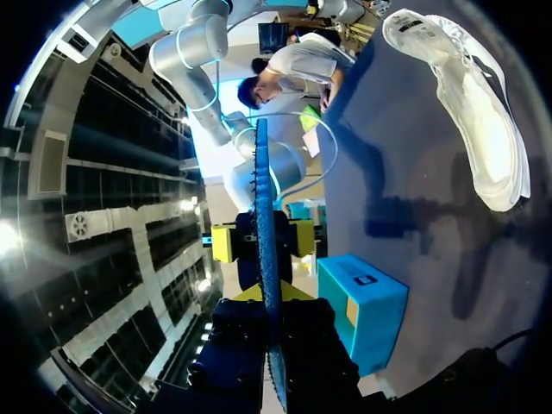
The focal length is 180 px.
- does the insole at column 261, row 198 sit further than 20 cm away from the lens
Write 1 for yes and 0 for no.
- 0
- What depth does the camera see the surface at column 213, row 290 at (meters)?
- Somewhere near 6.697 m.
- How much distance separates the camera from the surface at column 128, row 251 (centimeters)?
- Estimated at 335.3 cm.
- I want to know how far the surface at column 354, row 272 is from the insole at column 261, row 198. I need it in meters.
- Looks like 0.486 m.
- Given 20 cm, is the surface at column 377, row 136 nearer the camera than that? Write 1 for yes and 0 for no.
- 0
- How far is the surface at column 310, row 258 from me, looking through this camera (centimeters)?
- About 178.9 cm.
